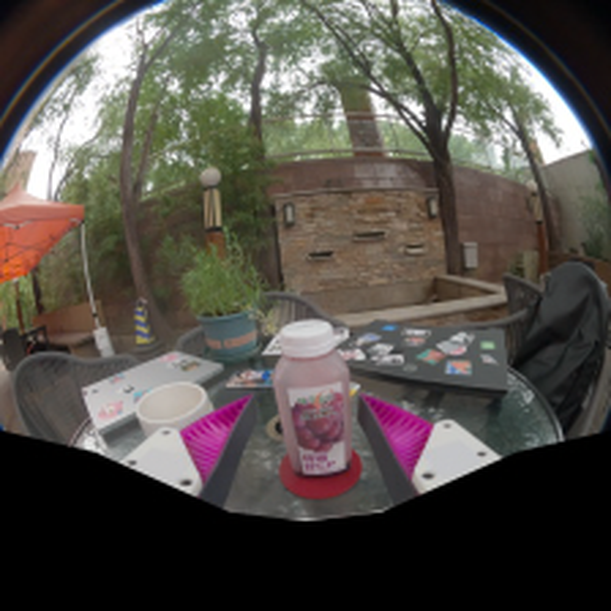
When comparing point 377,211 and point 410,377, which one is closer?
point 410,377

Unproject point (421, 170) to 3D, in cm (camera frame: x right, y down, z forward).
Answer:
(176.0, -205.8, 292.4)

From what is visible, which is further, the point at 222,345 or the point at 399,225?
the point at 399,225

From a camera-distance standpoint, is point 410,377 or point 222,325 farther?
point 222,325

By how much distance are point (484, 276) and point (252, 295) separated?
409.5cm

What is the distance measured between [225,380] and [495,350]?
20.50 inches

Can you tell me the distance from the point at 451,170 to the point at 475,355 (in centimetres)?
371.9

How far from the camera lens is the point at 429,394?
0.31 m

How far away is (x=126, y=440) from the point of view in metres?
0.23

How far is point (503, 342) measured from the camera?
344 mm

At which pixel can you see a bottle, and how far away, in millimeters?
(315,399), 174 millimeters

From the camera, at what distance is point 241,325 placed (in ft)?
1.72

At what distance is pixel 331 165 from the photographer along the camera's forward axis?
288.0 cm

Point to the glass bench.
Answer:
[437,413]

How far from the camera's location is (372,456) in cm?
21.4

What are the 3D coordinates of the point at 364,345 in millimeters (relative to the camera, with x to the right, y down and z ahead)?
(116, 83, 472)

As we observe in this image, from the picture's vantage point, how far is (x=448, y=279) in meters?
2.83

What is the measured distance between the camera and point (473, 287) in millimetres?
2296

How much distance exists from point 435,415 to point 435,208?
3628 mm
